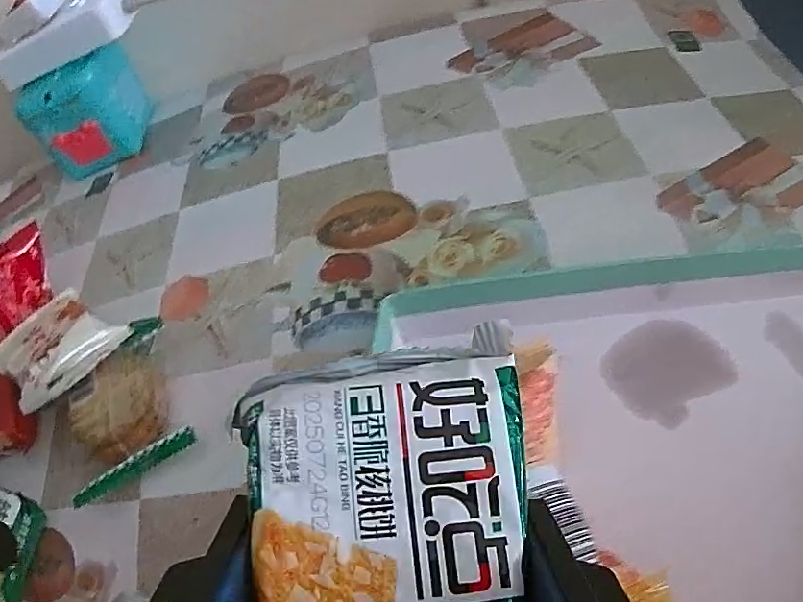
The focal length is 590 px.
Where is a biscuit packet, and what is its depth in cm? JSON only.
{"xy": [388, 523], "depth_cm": 9.4}
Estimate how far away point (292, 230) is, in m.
0.31
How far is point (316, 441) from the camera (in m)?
0.10
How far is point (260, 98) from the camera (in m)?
0.40
